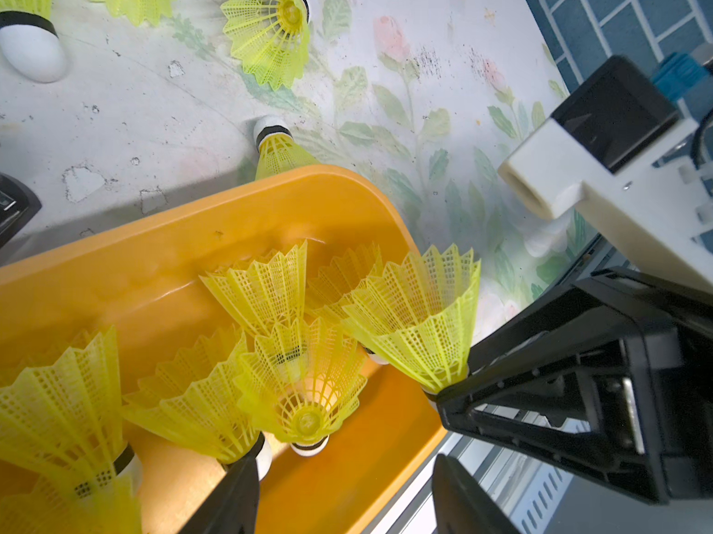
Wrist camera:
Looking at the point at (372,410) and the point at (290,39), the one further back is the point at (290,39).
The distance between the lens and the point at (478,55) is 40 cm.
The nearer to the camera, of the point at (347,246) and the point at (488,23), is the point at (347,246).
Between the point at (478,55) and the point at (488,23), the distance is 7 cm.
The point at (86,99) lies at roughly 19 cm from the camera.
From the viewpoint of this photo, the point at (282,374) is 16 cm away.
